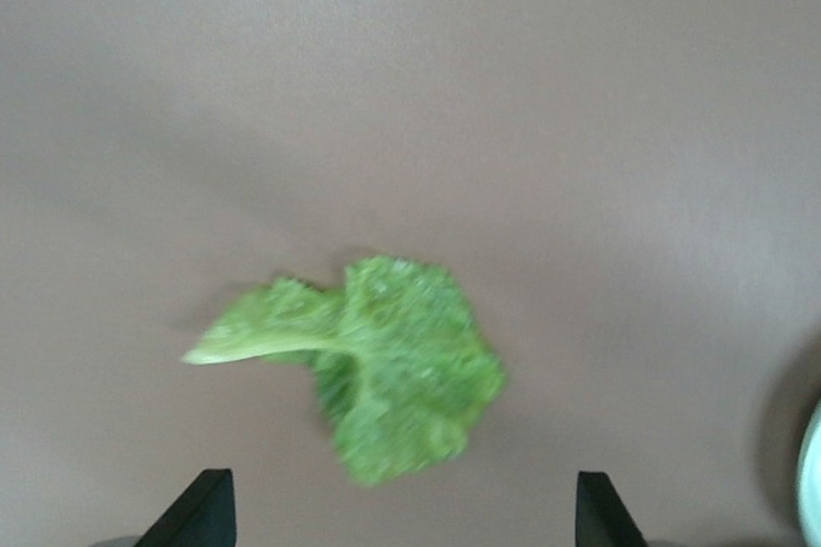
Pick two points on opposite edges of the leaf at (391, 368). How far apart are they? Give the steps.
Real span ≈ 14.1 cm
Edges: (273, 285), (472, 426)
Span in pixels = sqrt((472 - 273)^2 + (426 - 285)^2) = 244 px
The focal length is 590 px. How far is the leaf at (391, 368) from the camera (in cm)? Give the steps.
Depth = focal length * real span / span in pixels = 590 * 14.1 / 244 = 34.1 cm
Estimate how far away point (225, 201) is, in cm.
32.0
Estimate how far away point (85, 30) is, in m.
0.295
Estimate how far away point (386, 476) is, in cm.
34.3
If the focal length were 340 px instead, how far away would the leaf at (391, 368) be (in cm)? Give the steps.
Depth = focal length * real span / span in pixels = 340 * 14.1 / 244 = 19.6 cm
